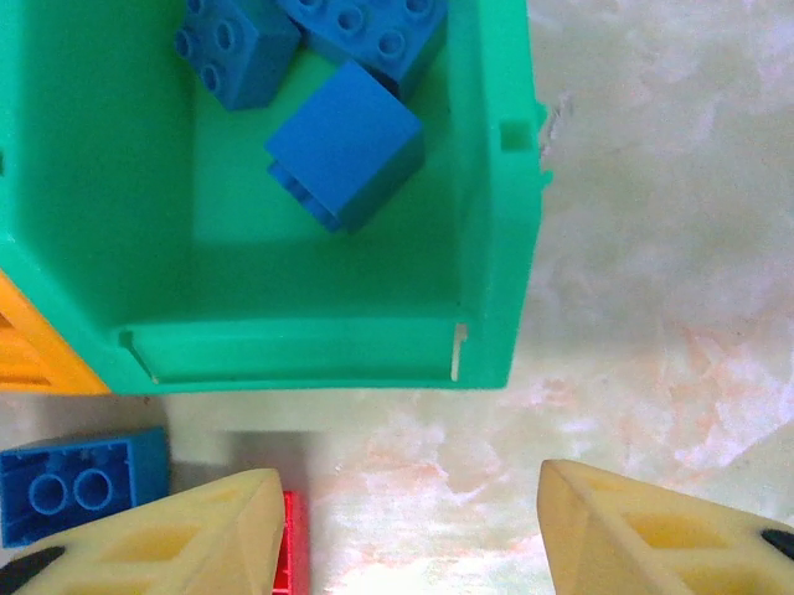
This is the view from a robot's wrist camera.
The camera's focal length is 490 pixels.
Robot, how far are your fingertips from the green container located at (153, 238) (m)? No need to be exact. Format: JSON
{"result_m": 0.11}
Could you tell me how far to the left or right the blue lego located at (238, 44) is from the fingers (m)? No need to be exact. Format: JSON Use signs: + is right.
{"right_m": -0.05}
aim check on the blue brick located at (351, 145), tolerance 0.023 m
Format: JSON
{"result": false}
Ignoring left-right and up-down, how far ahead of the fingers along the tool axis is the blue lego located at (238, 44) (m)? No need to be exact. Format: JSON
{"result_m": 0.10}
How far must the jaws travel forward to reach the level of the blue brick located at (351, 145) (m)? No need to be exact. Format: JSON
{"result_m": 0.08}
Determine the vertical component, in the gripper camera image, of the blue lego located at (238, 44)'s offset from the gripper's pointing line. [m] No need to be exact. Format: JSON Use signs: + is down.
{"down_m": -0.08}
